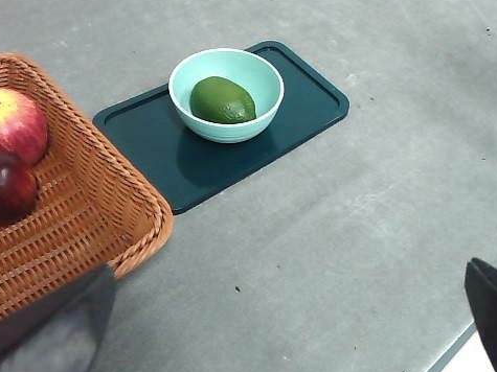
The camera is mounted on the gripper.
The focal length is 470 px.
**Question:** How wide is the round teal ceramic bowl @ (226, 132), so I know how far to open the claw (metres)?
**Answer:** Around 0.118 m.

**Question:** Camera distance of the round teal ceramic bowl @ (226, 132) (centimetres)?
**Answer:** Around 48.2 cm.

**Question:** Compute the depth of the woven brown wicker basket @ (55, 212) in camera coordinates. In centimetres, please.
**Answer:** Around 43.9 cm.

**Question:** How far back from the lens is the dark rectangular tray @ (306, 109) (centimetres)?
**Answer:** Around 56.8 cm.

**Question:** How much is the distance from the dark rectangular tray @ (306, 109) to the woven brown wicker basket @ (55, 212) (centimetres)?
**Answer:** Around 28.8 cm.

